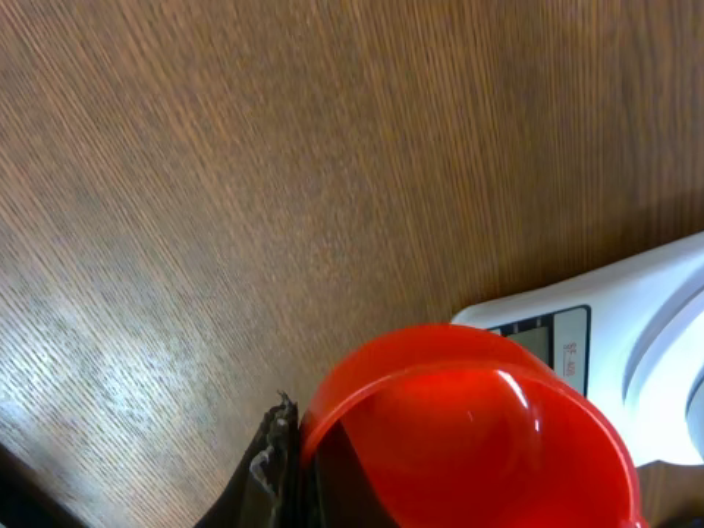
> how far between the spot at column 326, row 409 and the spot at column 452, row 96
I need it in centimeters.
14.4 centimeters or so.
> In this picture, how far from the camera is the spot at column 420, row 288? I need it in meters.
It's 0.224 meters away.
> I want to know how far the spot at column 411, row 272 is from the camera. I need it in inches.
Maybe 8.6 inches.
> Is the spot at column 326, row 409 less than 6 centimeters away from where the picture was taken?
No
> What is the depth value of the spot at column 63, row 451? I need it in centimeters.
About 21.8 centimeters.
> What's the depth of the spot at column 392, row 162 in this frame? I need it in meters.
Roughly 0.191 meters.
